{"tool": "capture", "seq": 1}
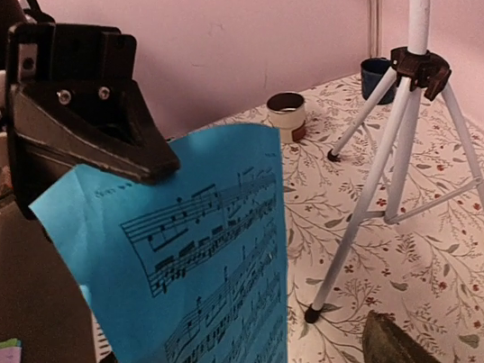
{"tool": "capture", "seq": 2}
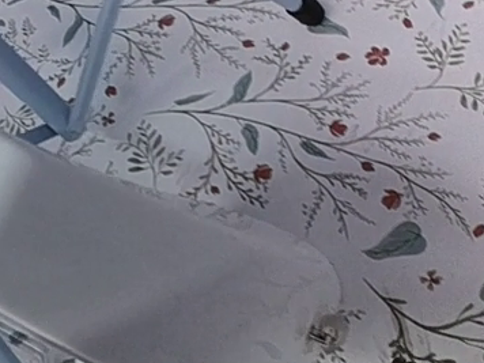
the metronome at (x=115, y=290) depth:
8.3 cm
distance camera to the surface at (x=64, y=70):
36.7 cm
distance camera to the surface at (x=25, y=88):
24.3 cm
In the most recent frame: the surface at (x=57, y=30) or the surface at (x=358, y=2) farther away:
the surface at (x=57, y=30)
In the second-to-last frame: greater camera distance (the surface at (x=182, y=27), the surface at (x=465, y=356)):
the surface at (x=182, y=27)
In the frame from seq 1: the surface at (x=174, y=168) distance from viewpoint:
10.5 cm
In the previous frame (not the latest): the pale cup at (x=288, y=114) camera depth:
56.5 cm
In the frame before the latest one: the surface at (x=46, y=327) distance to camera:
42.7 cm
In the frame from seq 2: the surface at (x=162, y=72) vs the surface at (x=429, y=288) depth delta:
11.2 cm
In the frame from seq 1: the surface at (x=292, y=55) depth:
76.2 cm
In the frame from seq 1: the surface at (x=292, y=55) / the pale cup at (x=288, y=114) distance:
29.1 cm
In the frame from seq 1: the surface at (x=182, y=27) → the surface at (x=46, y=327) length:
66.8 cm
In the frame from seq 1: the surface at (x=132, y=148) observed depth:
10.5 cm
